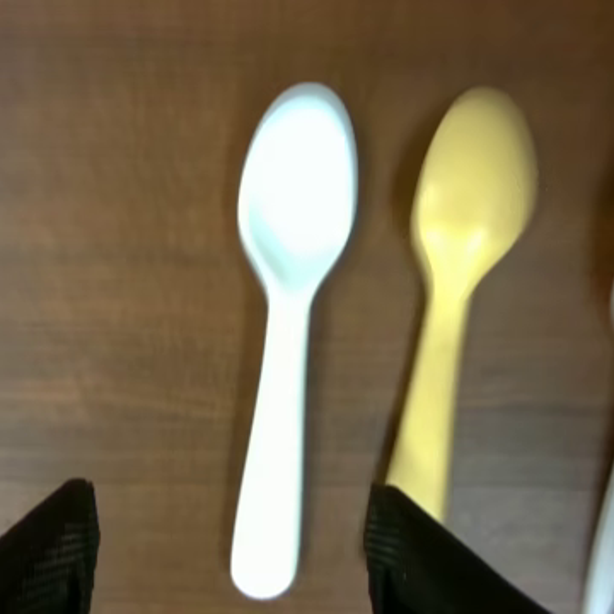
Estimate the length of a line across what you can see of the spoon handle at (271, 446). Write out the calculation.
True size ≈ 1.7 cm
Edges: (250, 445), (303, 449)
Size in pixels = √((303 − 250)² + (449 − 445)²) = 53 px
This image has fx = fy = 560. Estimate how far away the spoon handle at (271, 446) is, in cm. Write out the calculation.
Depth = focal length × true size ÷ size in pixels = 560 × 1.7 ÷ 53 = 18.0 cm
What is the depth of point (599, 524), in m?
0.188
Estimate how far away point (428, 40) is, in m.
0.158
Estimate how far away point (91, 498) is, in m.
0.090
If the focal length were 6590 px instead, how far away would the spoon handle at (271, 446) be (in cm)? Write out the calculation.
Depth = focal length × true size ÷ size in pixels = 6590 × 1.7 ÷ 53 = 211.4 cm
